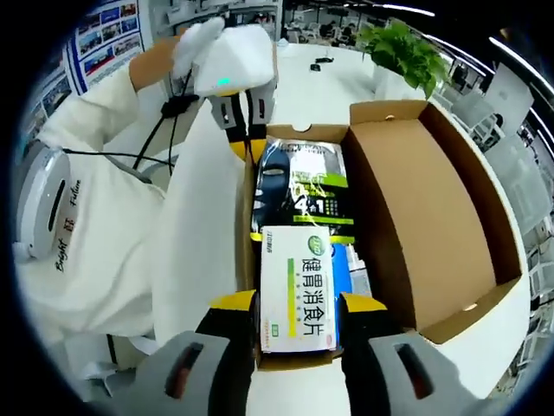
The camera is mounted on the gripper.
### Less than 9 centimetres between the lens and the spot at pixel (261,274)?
no

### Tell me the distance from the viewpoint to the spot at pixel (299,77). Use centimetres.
I'd estimate 56.6 centimetres.

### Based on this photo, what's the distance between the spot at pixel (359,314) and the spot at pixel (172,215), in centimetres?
Somewhere around 31.0 centimetres.

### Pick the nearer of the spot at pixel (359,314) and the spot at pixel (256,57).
Looks like the spot at pixel (359,314).

